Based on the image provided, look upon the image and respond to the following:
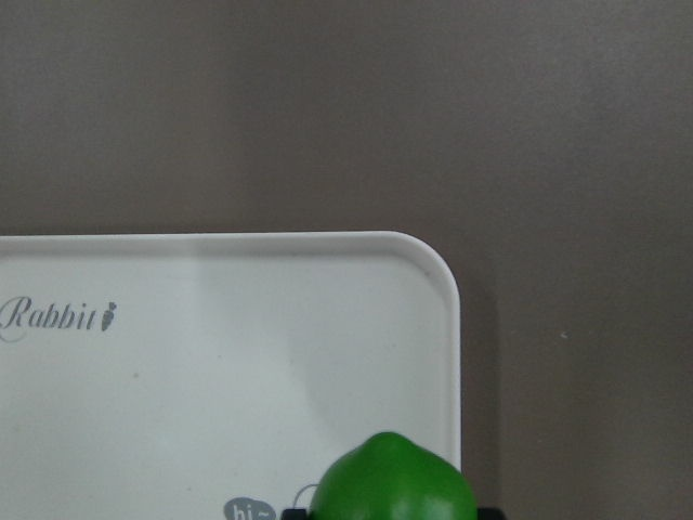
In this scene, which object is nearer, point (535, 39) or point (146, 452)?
point (535, 39)

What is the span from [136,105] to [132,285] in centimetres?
10.6

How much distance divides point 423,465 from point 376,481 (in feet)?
0.049

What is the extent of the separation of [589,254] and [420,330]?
0.083 meters

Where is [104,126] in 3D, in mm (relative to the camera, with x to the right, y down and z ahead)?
(-146, -79, 300)

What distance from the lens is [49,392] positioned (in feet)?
0.955

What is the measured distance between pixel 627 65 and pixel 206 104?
21.4 centimetres

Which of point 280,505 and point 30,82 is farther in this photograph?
point 30,82

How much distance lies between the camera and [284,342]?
10.09 inches

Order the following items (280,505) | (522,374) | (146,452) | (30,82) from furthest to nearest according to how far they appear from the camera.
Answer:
(30,82)
(146,452)
(280,505)
(522,374)

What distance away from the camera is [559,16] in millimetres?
236

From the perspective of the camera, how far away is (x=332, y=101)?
10.34 inches

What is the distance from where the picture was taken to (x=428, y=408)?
23.5cm

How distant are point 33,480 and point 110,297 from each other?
0.382 feet

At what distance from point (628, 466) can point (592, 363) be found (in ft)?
0.147

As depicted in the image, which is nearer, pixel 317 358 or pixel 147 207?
pixel 317 358

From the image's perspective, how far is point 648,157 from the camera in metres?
0.221

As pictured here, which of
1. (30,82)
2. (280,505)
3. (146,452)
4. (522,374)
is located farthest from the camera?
(30,82)

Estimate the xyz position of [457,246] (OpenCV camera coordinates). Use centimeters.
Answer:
(5.2, -0.6, 23.9)

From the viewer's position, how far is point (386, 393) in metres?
0.240

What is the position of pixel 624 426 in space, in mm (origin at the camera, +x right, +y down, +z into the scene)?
(119, 72, 214)

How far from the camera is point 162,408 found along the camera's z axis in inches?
10.66

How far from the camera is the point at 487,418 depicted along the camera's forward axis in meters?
0.229
